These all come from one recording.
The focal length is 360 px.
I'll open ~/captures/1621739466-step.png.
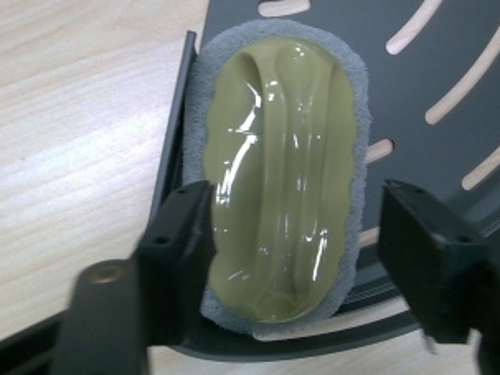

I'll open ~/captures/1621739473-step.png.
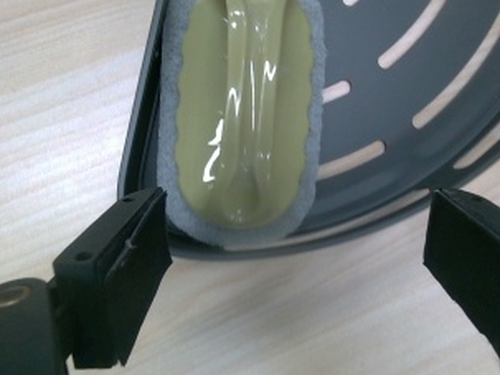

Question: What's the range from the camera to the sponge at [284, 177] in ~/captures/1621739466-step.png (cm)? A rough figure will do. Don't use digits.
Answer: fourteen centimetres

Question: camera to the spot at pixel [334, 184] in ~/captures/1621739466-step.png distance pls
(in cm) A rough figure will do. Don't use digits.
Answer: fourteen centimetres

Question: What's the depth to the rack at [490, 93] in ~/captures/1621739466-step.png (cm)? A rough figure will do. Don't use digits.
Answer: eighteen centimetres

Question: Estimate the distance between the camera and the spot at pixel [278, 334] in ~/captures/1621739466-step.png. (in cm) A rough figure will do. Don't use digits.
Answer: sixteen centimetres

